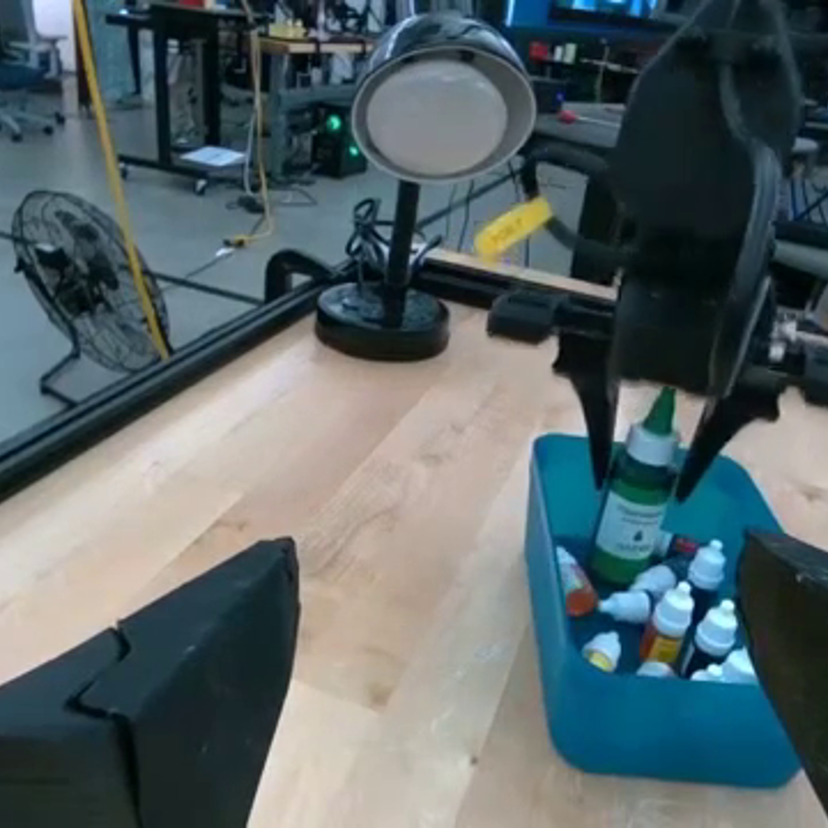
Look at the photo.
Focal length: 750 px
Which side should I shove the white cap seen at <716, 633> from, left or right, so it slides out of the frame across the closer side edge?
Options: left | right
left
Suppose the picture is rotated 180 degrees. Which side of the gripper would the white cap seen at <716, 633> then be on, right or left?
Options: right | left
left
